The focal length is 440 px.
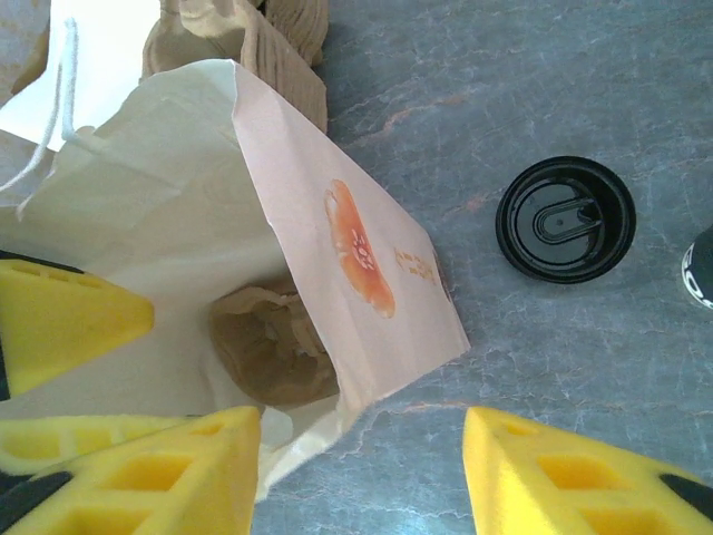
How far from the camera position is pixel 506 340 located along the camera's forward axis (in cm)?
35.0

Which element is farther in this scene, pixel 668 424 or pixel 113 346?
pixel 668 424

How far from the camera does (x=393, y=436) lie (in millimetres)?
369

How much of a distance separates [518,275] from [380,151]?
17.0cm

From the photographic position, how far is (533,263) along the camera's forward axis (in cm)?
31.3

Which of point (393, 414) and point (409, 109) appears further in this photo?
point (409, 109)

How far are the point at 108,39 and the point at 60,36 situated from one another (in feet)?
0.243

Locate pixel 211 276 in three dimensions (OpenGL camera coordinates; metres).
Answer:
(-0.103, -0.009, -0.299)

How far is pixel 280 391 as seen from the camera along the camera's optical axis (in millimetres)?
364

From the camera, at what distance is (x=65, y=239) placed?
19.6cm

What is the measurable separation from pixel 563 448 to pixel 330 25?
0.477 meters

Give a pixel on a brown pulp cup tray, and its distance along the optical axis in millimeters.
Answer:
[273,346], 396 millimeters

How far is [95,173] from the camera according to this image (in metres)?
0.171

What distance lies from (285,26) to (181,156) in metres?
0.234

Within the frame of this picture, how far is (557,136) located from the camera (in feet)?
1.178

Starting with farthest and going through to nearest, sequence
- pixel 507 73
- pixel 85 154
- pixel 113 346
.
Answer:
1. pixel 507 73
2. pixel 113 346
3. pixel 85 154

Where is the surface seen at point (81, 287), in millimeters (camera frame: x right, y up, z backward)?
(-117, -10, -181)

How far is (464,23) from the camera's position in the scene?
0.402 metres
